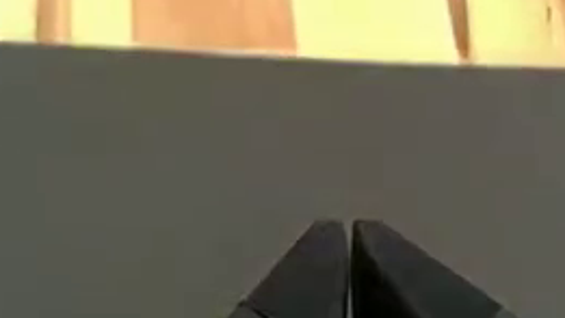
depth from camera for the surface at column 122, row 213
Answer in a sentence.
It's 17.1 centimeters away.
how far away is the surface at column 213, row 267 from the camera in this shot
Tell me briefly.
Depth: 16.9 centimeters.
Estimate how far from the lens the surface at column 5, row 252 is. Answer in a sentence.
The camera is 16.7 centimeters from the surface at column 5, row 252.
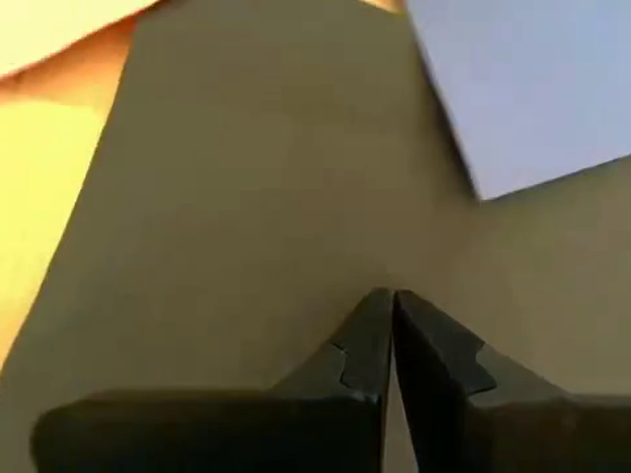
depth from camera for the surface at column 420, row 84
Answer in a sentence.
It's 12.0 centimeters away.
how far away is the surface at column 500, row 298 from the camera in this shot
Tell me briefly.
Depth: 11.6 centimeters.
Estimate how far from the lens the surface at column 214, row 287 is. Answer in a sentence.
The camera is 11.1 centimeters from the surface at column 214, row 287.
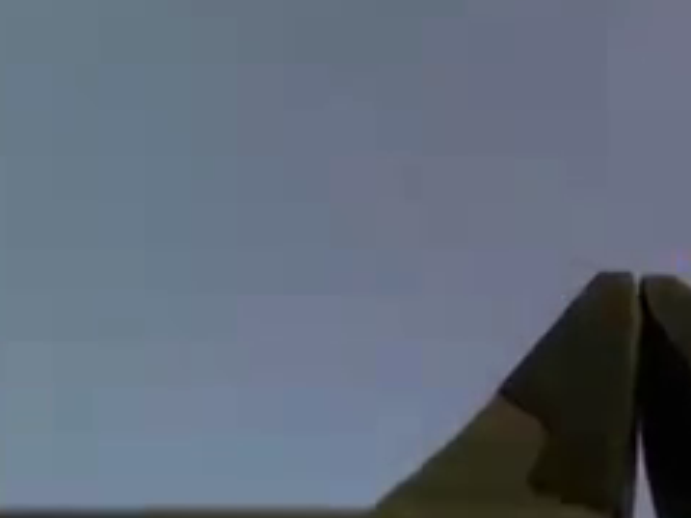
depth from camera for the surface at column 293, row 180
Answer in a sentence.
It's 15.8 centimeters away.
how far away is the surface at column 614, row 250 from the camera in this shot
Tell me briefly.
Depth: 15.6 centimeters.
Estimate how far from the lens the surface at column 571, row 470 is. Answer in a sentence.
The camera is 6.2 centimeters from the surface at column 571, row 470.
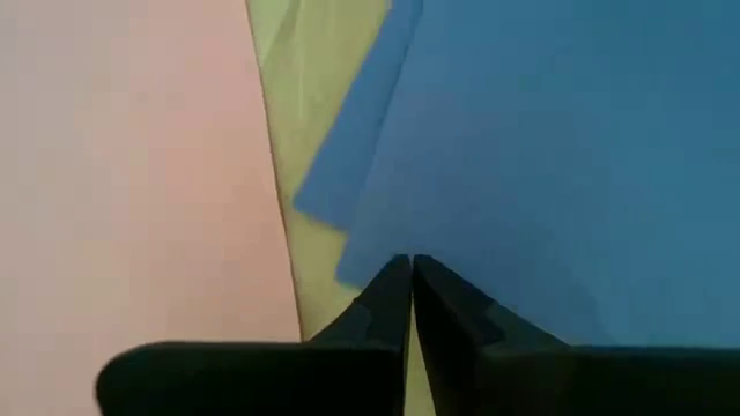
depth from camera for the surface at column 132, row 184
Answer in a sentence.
It's 13.1 centimeters away.
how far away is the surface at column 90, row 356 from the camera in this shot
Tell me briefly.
Depth: 11.9 centimeters.
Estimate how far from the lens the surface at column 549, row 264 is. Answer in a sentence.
The camera is 11.0 centimeters from the surface at column 549, row 264.
